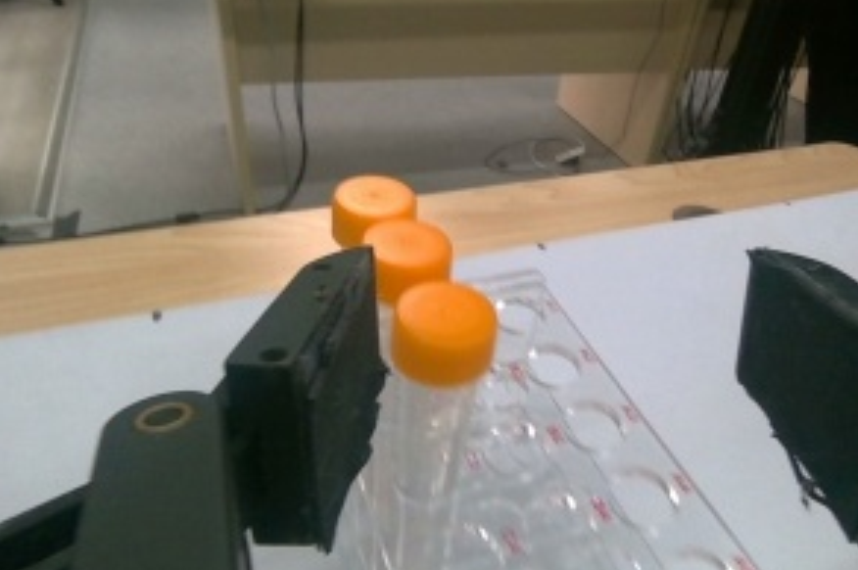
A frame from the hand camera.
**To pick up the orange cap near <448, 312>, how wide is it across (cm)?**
2.0 cm.

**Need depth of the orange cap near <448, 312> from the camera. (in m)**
0.125 m.

